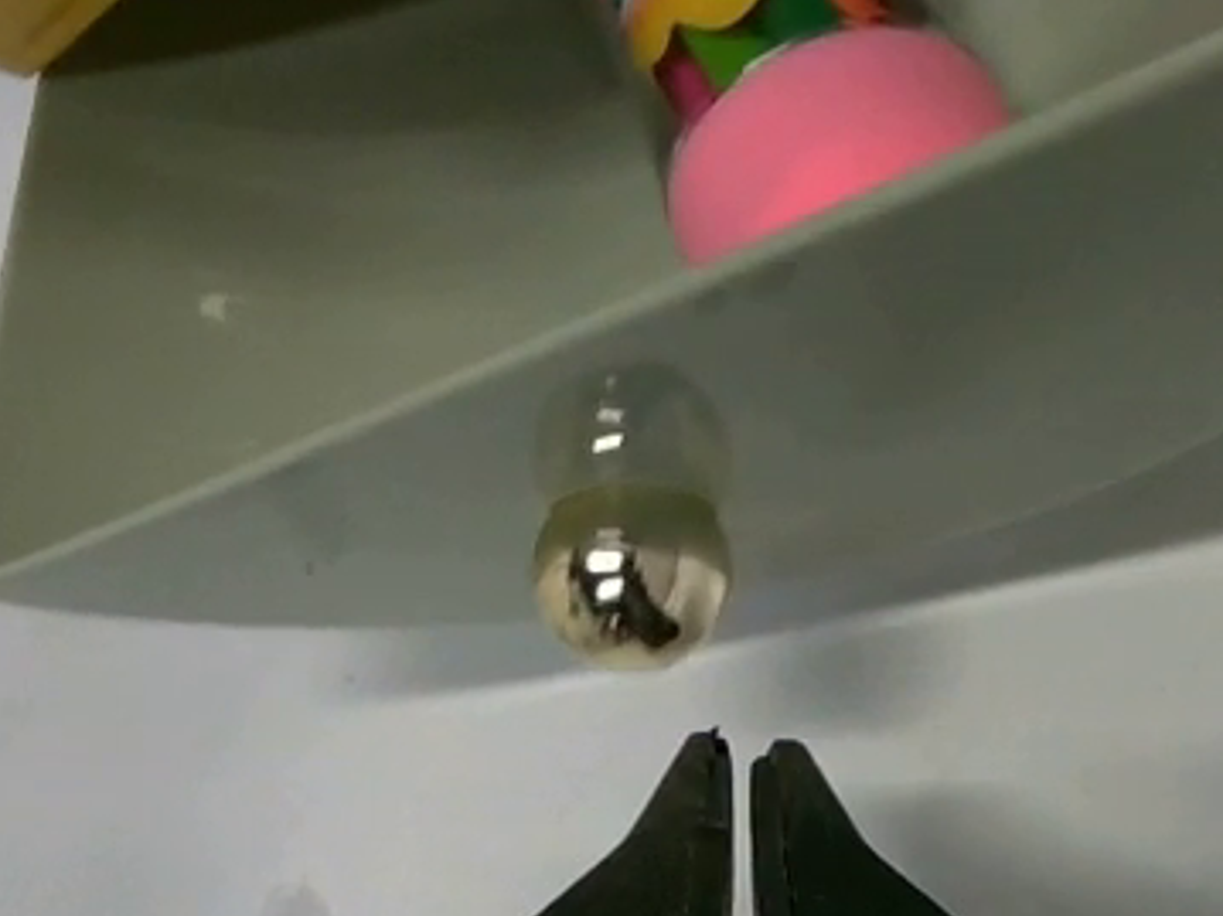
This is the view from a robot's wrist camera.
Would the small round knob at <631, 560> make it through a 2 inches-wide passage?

yes

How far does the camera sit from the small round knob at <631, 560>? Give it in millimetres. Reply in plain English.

Seen from the camera, the small round knob at <631, 560> lies at a depth of 148 millimetres.

